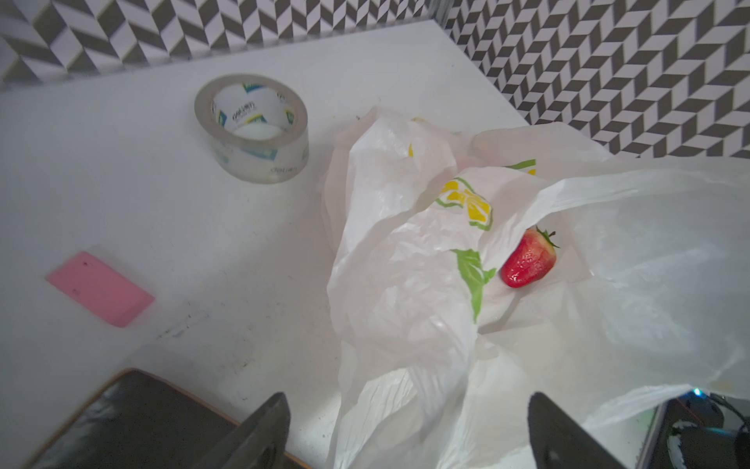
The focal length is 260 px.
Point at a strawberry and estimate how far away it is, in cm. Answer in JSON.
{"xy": [527, 260], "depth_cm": 31.0}
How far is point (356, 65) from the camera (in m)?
0.428
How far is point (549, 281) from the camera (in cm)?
30.7
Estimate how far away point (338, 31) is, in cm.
45.5
